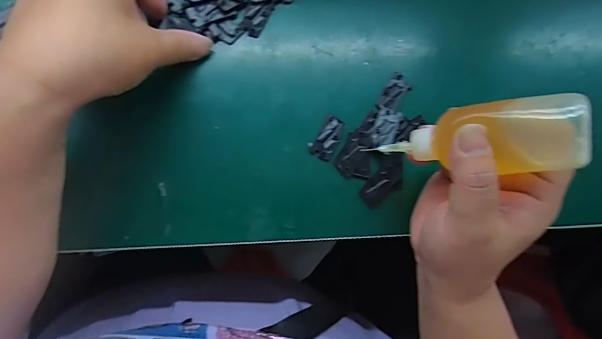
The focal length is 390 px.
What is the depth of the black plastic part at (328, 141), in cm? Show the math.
Edges: (337, 117), (316, 157)
Actual size ≈ 3.4 cm
Size in pixels = √((337 - 316)² + (157 - 117)²) = 45 px
Distance from the camera = focal length × actual size / size in pixels = 390 × 3.4 / 45 = 29.5 cm
